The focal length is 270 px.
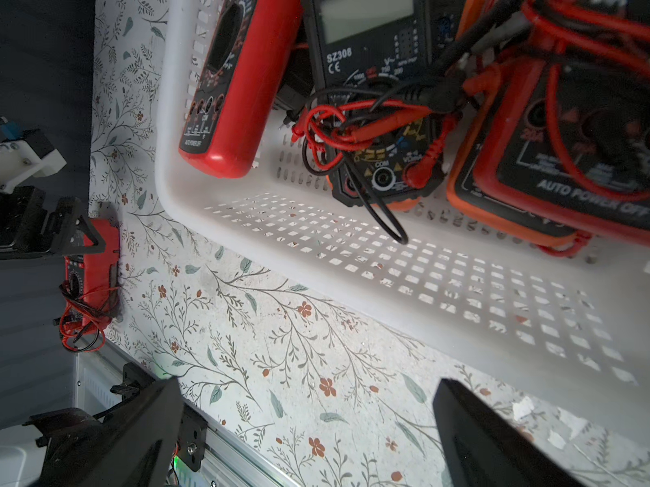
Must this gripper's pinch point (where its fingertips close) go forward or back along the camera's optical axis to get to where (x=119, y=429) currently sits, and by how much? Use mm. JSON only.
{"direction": "back", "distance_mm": 26}

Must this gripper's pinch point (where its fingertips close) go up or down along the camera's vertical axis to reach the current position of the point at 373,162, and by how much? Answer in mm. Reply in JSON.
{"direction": "up", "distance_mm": 95}

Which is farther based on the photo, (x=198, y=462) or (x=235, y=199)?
(x=198, y=462)

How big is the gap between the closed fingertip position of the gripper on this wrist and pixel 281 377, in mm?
235

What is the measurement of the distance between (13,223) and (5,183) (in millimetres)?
58

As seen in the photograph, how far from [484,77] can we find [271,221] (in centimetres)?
15.5

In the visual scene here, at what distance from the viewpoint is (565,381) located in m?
0.111

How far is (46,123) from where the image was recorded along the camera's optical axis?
459 mm

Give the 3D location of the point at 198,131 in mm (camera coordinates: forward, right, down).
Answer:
(189, -90, -74)

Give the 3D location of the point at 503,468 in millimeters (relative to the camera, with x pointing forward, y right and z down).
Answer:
(66, 41, 48)

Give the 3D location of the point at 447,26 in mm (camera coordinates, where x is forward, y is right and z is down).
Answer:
(175, 77, -128)

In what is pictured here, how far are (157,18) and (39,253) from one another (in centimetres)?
33.3

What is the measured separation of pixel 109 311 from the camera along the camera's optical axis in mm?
440

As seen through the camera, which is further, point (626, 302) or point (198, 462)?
point (198, 462)

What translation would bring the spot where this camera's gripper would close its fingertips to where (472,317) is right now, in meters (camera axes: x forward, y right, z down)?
(0.042, 0.076, -0.015)

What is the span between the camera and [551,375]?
113mm

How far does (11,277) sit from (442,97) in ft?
2.307

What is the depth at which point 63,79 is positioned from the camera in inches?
18.32

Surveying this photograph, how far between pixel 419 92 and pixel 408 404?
0.231 meters

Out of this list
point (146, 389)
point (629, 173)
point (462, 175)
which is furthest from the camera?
point (462, 175)

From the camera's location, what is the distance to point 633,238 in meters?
0.123

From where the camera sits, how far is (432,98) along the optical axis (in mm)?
122

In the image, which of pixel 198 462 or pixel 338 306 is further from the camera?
pixel 198 462

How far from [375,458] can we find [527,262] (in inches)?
8.22

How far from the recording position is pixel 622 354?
126mm

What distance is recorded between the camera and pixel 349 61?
0.151 metres

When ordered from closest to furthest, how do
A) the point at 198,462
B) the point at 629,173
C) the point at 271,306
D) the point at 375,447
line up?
the point at 629,173
the point at 375,447
the point at 271,306
the point at 198,462
